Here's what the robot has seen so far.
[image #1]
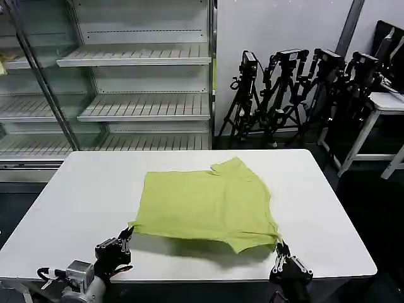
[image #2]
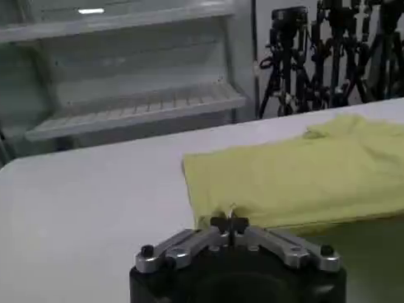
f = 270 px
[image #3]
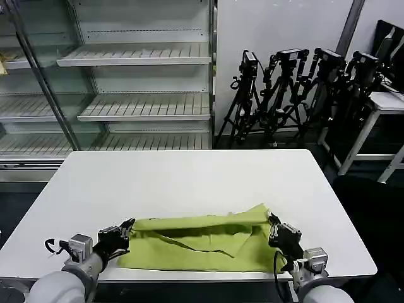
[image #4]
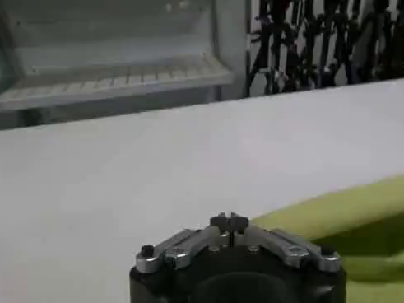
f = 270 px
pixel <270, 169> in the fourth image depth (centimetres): 39
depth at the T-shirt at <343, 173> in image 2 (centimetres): 43
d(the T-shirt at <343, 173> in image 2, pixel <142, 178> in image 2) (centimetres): 35
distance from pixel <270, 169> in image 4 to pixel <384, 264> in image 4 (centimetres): 19
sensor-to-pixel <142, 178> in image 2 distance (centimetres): 51
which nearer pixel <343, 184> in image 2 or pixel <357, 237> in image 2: pixel <357, 237> in image 2
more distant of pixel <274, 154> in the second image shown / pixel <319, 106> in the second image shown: pixel <319, 106> in the second image shown
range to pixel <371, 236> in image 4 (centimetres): 26
